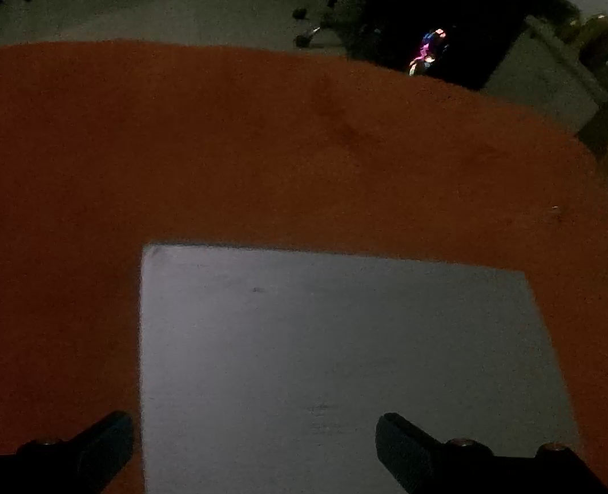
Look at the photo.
Operator: Which is closest to the camera between the point at x=177, y=106 and the point at x=195, y=418?
Robot: The point at x=195, y=418.
Operator: Which is closest to the camera between the point at x=448, y=260 and the point at x=214, y=329?
Robot: The point at x=214, y=329.
Operator: Which is closest to the camera between the point at x=383, y=383 and the point at x=421, y=289?
Robot: The point at x=383, y=383.
Operator: What's the range from the camera to the point at x=233, y=363?
Robot: 243 millimeters.
Operator: Checking: how far is the point at x=448, y=260 from the point at x=233, y=363?
Robot: 246 millimeters.
Operator: Next, the distance between the point at x=421, y=289 and the point at x=214, y=329.
Robot: 168 millimeters.
Operator: How much distance lies between the point at x=383, y=383 and the point at x=195, y=418, point to point?
Robot: 125 millimeters.
